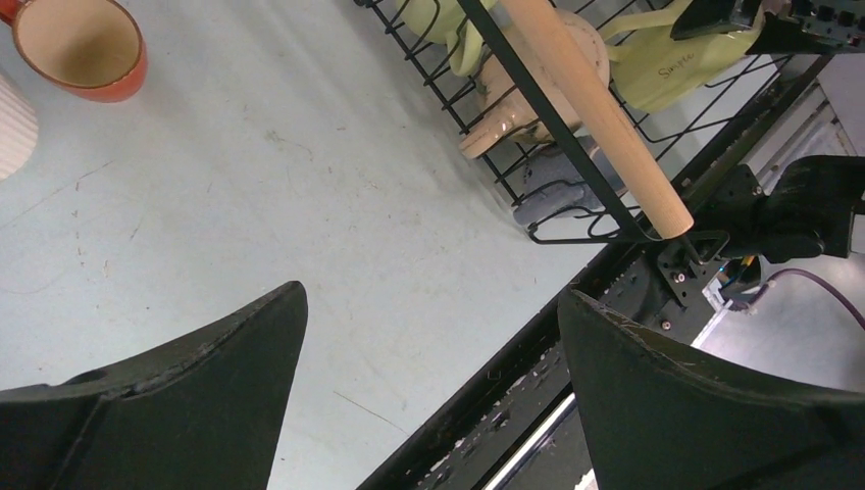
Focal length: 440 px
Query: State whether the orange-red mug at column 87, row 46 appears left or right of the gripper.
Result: left
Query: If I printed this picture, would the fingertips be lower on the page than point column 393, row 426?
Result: no
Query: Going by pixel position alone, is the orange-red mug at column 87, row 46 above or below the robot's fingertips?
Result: above
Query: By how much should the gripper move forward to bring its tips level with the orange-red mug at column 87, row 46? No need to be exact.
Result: 22 cm
